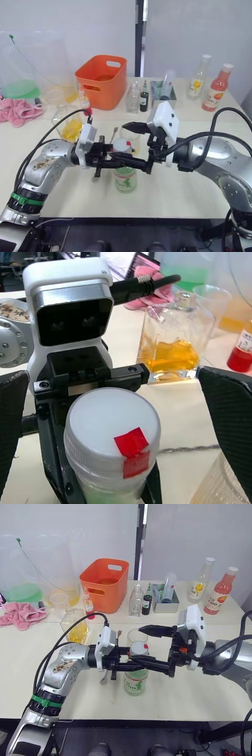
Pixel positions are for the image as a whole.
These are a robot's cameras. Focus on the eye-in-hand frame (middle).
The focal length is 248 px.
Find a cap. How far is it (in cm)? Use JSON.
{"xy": [111, 427], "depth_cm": 9.9}
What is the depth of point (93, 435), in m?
0.096
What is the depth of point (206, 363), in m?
0.451
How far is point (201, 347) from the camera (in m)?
0.379
